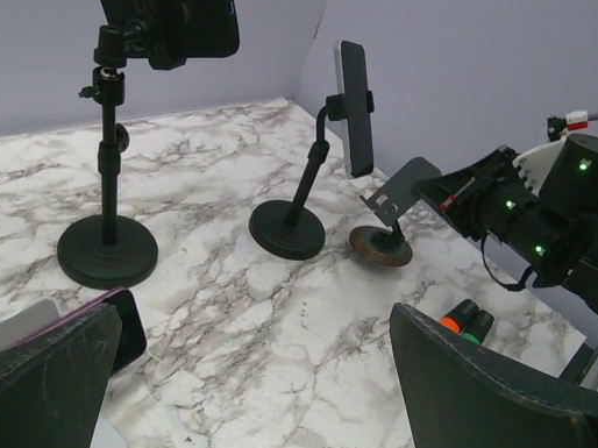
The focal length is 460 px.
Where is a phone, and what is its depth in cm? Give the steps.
Pixel: (349, 54)
Endpoints: (348, 42), (361, 176)
Size in the image = sqrt((361 - 348)^2 + (176 - 42)^2) = 135 px
Physical size: about 14.2 cm
Distance from the camera = focal length * physical size / size in the image = 460 * 14.2 / 135 = 48.4 cm
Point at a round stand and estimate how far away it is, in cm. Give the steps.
Pixel: (93, 263)
Endpoints: (57, 252), (157, 252)
Size in the image = 157 - 57 = 100 px
Physical size: about 10.9 cm
Distance from the camera = focal length * physical size / size in the image = 460 * 10.9 / 100 = 50.1 cm
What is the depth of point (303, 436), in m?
0.451
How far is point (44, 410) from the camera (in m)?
0.101
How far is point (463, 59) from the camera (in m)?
0.731
